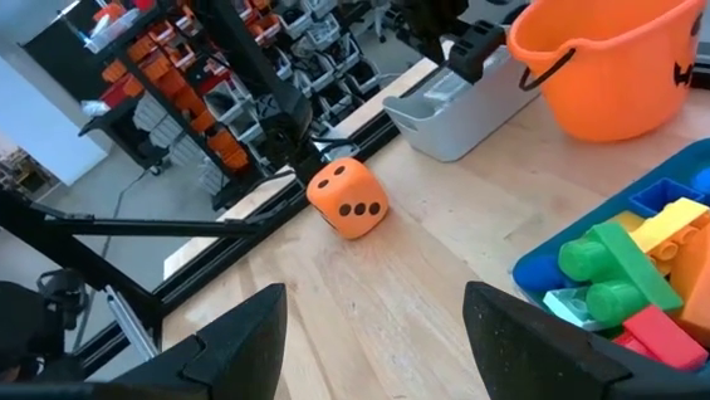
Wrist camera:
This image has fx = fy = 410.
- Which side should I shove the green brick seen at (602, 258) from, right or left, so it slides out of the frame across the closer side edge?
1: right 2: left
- 2
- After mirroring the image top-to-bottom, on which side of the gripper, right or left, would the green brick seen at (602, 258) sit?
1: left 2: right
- 2
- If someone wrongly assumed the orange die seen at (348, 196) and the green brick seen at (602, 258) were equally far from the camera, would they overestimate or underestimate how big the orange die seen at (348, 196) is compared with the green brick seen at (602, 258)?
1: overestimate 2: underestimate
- 2
